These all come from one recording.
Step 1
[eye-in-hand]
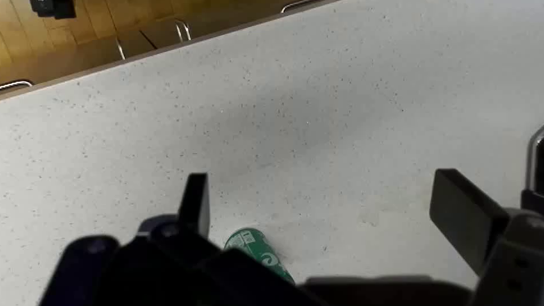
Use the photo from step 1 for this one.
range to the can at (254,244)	48.1 cm.
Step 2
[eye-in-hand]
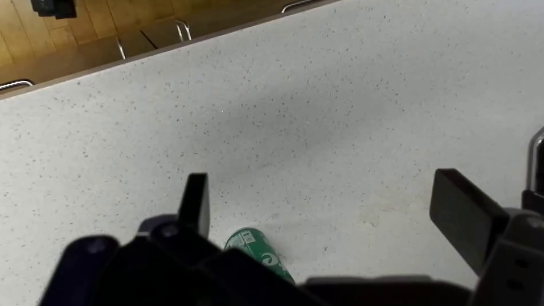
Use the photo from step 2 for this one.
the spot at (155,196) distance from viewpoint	46.0 cm.
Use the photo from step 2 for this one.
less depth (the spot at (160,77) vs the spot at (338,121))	The spot at (160,77).
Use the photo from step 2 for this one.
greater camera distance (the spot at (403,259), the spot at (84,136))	The spot at (403,259).
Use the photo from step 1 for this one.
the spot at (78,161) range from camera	41.6 cm.
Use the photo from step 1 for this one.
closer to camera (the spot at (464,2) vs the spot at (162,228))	The spot at (162,228).
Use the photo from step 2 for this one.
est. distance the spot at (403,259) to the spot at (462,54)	30.0 cm.
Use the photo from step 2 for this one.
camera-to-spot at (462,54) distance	54.8 cm.
